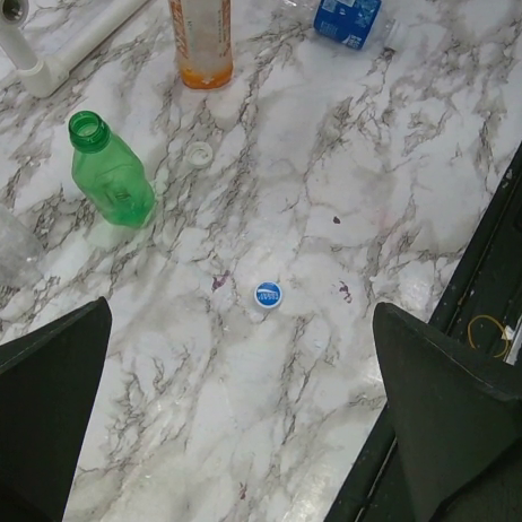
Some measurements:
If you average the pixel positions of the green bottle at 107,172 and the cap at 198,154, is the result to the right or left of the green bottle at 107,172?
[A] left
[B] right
B
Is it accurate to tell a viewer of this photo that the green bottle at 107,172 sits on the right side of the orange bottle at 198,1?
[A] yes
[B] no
B
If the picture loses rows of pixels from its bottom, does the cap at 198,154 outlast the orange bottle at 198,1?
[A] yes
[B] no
B
